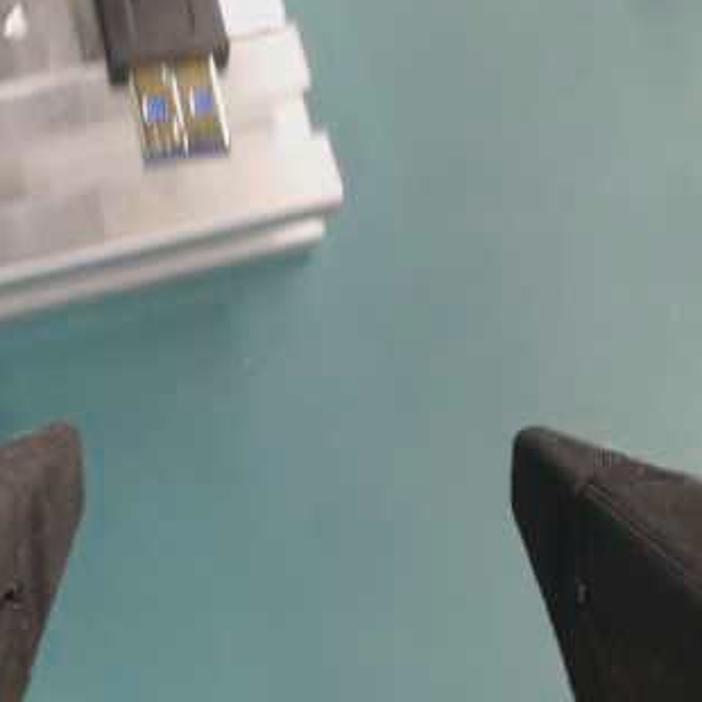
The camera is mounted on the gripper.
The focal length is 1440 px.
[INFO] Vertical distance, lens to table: 9.6 inches
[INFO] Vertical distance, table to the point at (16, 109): 1.1 inches
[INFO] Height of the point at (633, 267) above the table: 0.0 inches
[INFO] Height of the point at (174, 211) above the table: 1.1 inches
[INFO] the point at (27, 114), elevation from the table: 1.1 inches
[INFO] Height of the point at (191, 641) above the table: 0.0 inches
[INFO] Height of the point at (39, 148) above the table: 1.1 inches
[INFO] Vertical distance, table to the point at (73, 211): 1.1 inches
